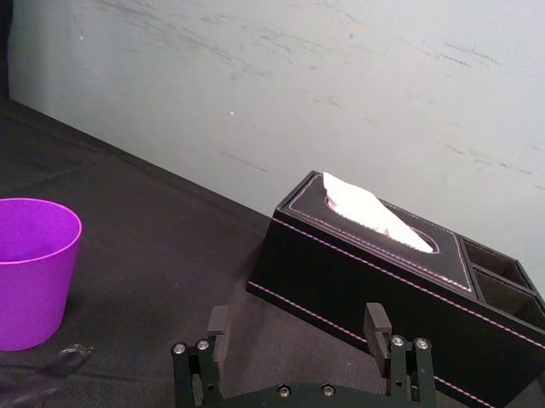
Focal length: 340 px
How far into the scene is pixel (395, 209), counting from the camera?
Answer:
Roughly 35.6 cm from the viewpoint.
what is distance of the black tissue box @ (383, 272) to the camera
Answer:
Maybe 27.0 cm.
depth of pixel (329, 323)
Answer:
Its depth is about 30.6 cm.
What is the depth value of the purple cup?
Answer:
Looks like 17.8 cm.
